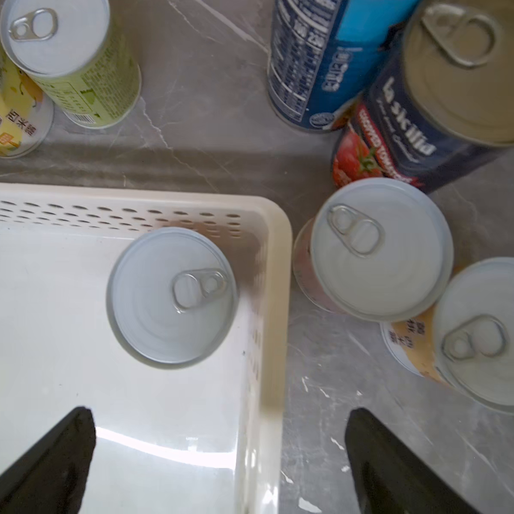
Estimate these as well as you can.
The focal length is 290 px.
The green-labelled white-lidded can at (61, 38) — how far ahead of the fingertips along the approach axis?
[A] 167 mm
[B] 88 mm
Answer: [A] 167 mm
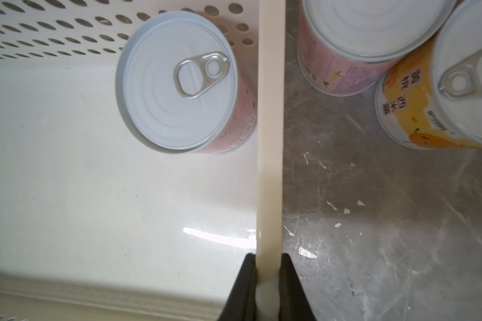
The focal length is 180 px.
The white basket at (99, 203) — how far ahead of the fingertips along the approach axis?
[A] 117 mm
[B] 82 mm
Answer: [B] 82 mm
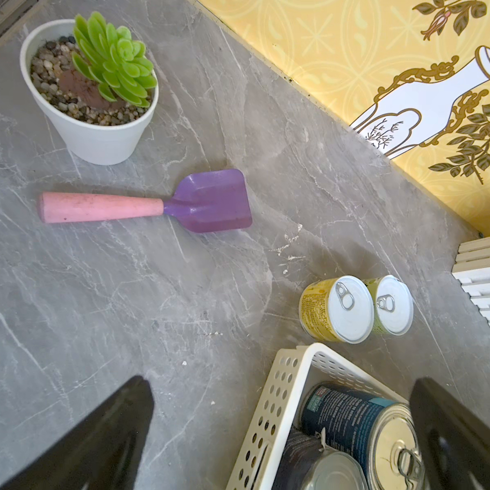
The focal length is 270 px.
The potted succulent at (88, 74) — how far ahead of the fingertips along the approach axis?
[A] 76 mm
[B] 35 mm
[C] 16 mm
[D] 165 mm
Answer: [D] 165 mm
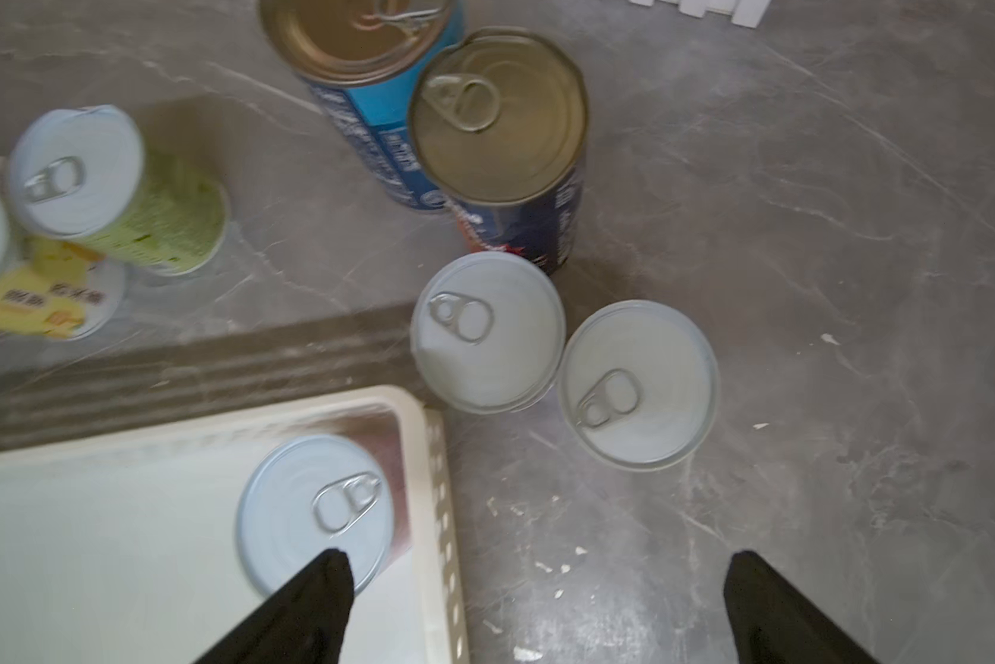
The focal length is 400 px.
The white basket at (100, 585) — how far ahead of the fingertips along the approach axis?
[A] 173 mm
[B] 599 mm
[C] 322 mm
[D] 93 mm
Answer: [D] 93 mm
